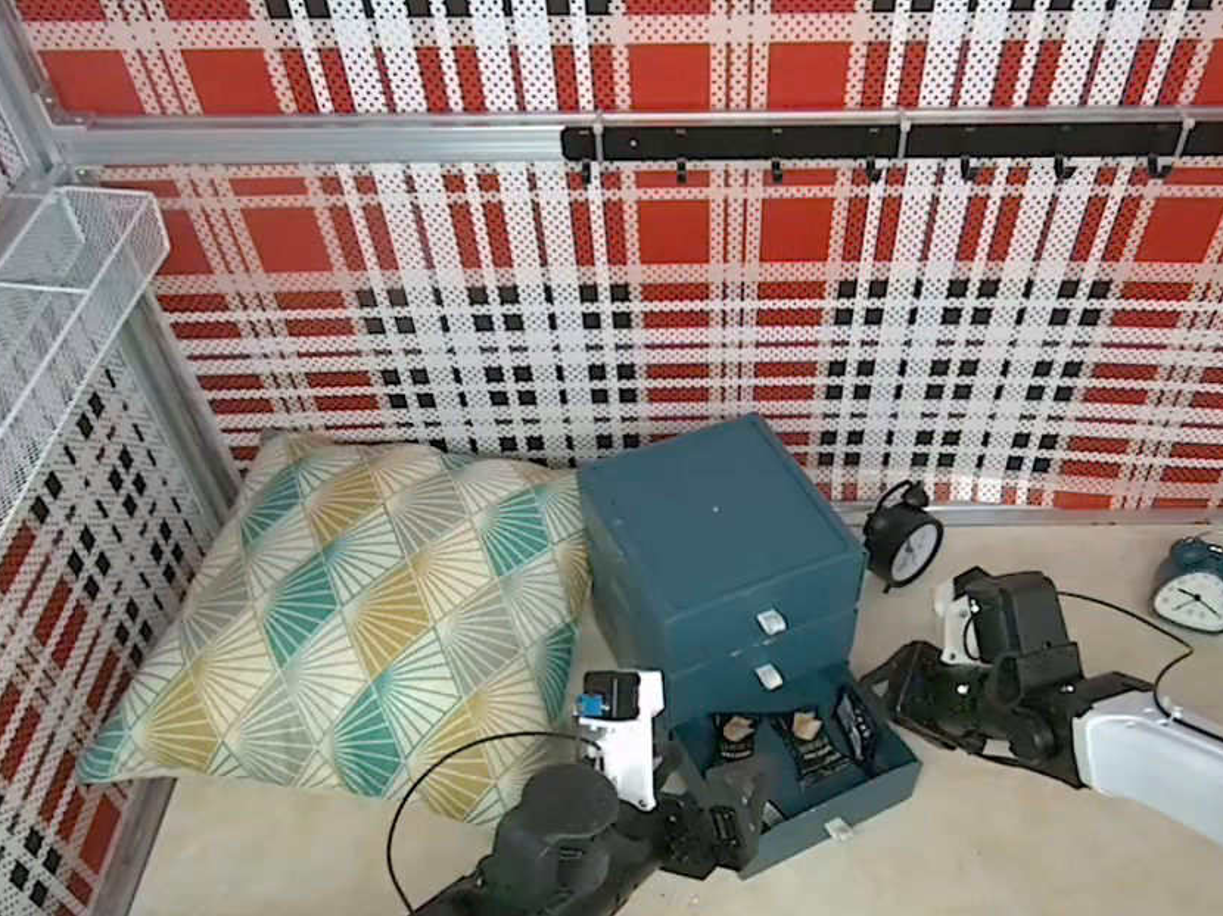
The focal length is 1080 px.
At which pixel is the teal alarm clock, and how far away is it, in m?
(1200, 583), 1.098 m
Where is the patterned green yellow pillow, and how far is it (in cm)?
(389, 623), 94.3 cm
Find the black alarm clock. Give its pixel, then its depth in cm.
(903, 538), 112.4 cm
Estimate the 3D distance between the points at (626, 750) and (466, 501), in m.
0.42
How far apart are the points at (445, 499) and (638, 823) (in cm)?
45.6
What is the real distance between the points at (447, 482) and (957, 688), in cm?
52.2
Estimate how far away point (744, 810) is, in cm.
74.4
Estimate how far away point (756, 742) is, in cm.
102.8
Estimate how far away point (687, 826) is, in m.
0.70
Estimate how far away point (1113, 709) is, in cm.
68.5
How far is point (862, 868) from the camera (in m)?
0.96
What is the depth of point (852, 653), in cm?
101.4
